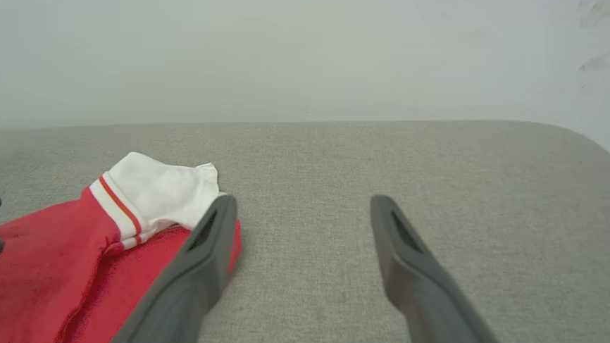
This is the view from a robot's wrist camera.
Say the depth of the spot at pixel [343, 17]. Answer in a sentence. The spot at pixel [343, 17] is at a depth of 54 cm.
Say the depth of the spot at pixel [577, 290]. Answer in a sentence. The spot at pixel [577, 290] is at a depth of 24 cm.
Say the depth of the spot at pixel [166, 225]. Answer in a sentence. The spot at pixel [166, 225] is at a depth of 26 cm.
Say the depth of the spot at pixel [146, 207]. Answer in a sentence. The spot at pixel [146, 207] is at a depth of 26 cm.
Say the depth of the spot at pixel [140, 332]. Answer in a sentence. The spot at pixel [140, 332] is at a depth of 6 cm.
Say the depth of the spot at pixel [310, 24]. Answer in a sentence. The spot at pixel [310, 24] is at a depth of 55 cm.
